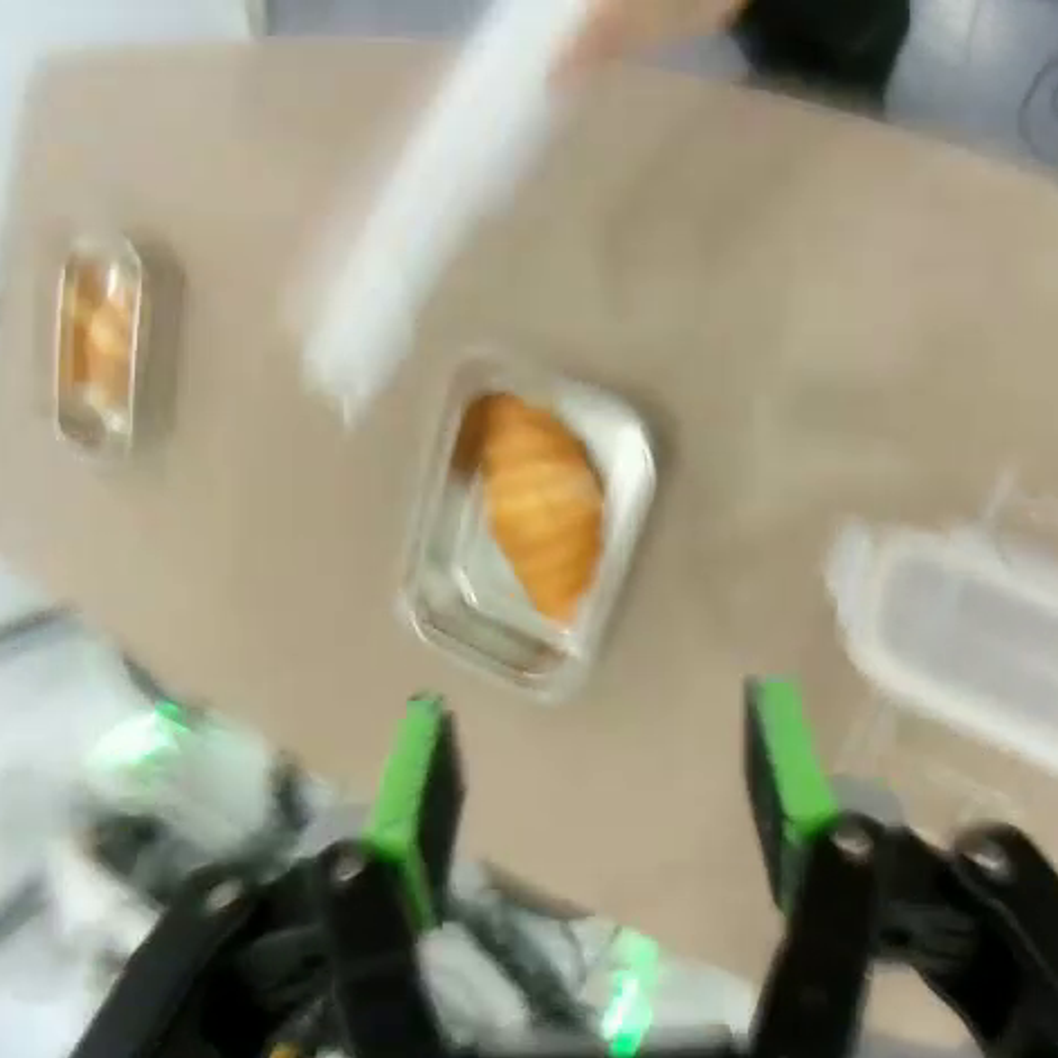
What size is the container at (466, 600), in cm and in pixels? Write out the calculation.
Actual size ≈ 19.5 cm
Edge pixels: (479, 667), (571, 381)
Size in pixels = √((571 - 479)² + (667 - 381)²) = 300 px
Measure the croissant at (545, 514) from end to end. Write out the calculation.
Actual size ≈ 13.3 cm
Edge pixels: (533, 407), (558, 621)
Size in pixels = √((558 - 533)² + (621 - 407)²) = 215 px
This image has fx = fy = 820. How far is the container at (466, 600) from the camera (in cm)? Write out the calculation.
Distance from the camera = focal length × actual size / size in pixels = 820 × 19.5 / 300 = 53.3 cm
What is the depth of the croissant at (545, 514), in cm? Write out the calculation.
Distance from the camera = focal length × actual size / size in pixels = 820 × 13.3 / 215 = 50.7 cm
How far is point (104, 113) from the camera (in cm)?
57.2
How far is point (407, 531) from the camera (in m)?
0.564
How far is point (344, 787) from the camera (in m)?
0.656
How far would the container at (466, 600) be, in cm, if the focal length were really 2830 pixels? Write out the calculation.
Distance from the camera = focal length × actual size / size in pixels = 2830 × 19.5 / 300 = 183.9 cm
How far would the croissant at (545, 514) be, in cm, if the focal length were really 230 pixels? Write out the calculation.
Distance from the camera = focal length × actual size / size in pixels = 230 × 13.3 / 215 = 14.2 cm
